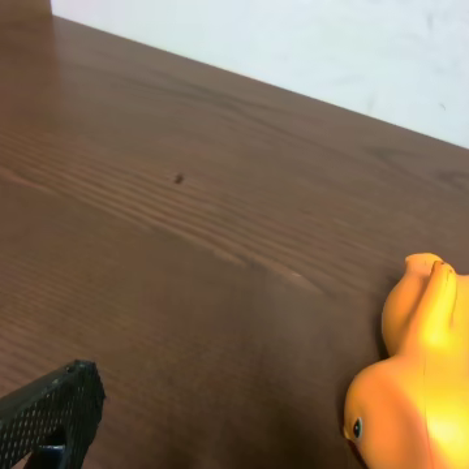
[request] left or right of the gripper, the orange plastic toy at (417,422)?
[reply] right
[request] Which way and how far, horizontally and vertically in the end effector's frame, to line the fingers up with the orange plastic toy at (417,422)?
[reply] 5.4cm right / 8.2cm down
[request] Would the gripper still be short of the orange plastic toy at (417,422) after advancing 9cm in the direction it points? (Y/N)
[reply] N
